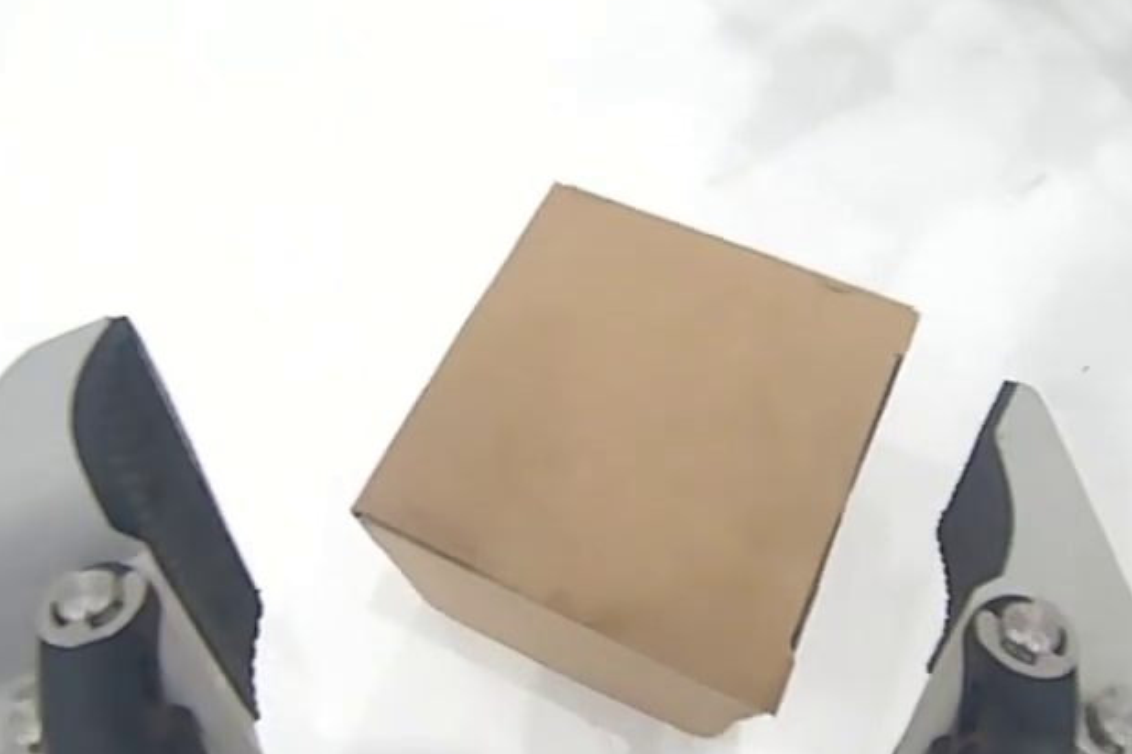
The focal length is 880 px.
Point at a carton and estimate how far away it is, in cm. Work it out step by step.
Pixel: (640, 462)
Edge pixels: (425, 385), (837, 533)
Apparent span = sqrt((837 - 425)^2 + (533 - 385)^2) = 438 px
Physical span ≈ 7.9 cm
Distance from the camera = focal length * physical span / apparent span = 880 * 7.9 / 438 = 15.9 cm
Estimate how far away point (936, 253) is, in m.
0.271
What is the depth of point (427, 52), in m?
0.313
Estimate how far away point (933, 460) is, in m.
0.241
